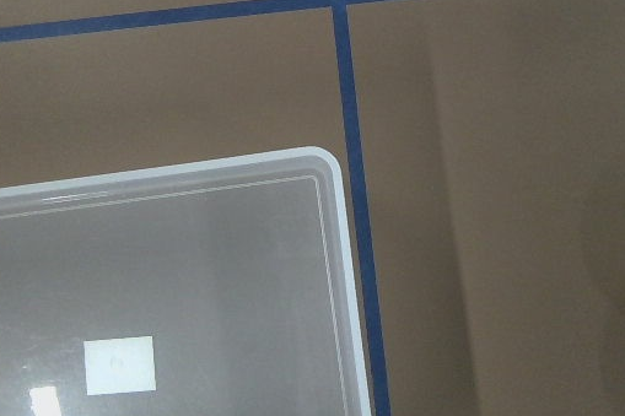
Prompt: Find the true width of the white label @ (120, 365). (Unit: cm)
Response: About 4.6 cm across.

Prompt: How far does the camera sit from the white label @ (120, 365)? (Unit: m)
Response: The white label @ (120, 365) sits about 0.371 m away.

